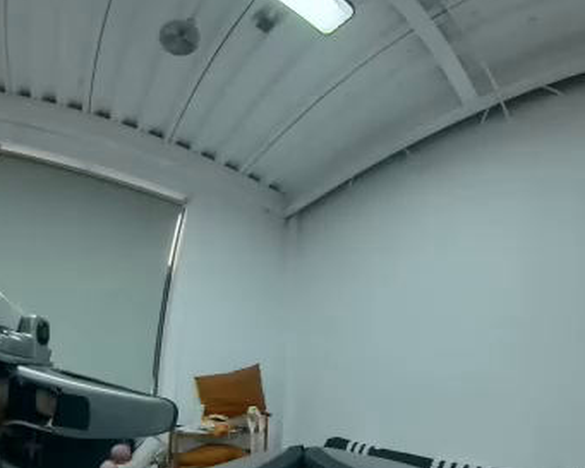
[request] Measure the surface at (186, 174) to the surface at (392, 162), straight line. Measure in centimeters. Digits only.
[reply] 176.3
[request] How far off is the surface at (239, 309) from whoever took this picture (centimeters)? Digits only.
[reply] 215.0
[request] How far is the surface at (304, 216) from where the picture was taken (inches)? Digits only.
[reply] 110.7
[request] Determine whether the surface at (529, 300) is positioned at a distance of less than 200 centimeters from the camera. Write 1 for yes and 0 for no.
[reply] 1
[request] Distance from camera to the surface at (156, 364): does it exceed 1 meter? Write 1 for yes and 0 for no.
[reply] 1
